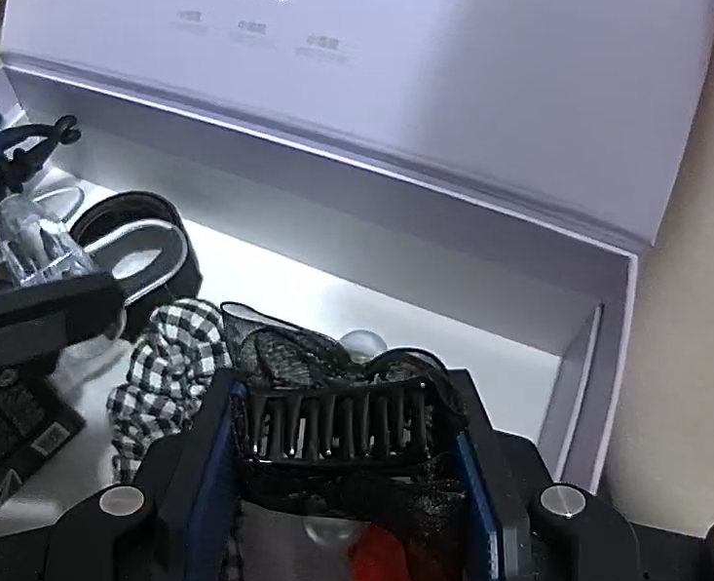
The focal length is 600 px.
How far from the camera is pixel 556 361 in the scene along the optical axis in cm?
17.6

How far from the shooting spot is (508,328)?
0.176 metres

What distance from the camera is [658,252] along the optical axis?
0.431ft

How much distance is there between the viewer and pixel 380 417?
10.5 centimetres

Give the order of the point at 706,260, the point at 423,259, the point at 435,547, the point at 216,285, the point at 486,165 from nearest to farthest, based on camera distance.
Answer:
the point at 435,547, the point at 706,260, the point at 486,165, the point at 423,259, the point at 216,285

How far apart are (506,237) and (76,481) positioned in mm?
139

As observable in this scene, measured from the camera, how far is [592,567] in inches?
2.63

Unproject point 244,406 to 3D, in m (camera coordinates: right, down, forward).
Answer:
(-0.021, 0.022, 0.111)

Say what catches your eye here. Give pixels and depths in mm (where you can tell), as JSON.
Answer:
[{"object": "black clip", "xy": [344, 420], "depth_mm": 107}, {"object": "open box", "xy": [579, 391], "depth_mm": 138}, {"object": "checked hair tie", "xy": [169, 370]}]

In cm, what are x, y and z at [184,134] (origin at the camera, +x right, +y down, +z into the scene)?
(-5.1, -4.6, 16.9)

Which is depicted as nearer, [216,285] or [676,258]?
[676,258]

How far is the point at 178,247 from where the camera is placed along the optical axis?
17.3 centimetres

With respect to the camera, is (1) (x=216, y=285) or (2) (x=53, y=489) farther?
(1) (x=216, y=285)

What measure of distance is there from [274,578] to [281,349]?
6.9 centimetres

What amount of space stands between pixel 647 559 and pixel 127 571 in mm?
71

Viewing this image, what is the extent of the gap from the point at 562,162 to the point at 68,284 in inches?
4.46

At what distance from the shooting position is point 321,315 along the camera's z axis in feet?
0.614

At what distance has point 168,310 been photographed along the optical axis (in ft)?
0.505
